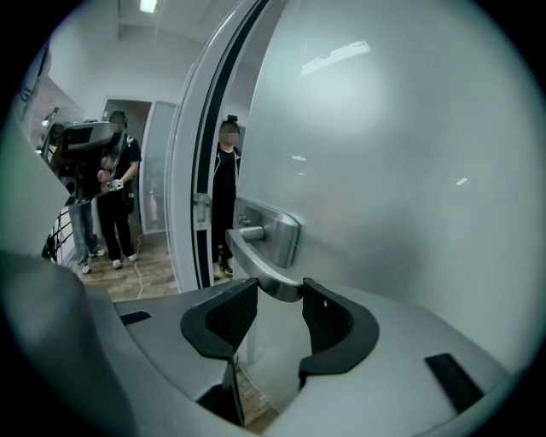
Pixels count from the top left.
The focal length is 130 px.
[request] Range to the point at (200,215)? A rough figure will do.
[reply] Roughly 9 inches.
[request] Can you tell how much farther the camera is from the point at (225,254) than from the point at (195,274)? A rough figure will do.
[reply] Depth difference is 41 inches.
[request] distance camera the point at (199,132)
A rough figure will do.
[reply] I'd estimate 7 inches.
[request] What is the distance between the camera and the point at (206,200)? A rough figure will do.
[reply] The depth is 9 inches.
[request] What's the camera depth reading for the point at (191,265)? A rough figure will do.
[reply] That's 9 inches.
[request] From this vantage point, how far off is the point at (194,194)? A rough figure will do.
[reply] Close to 9 inches.
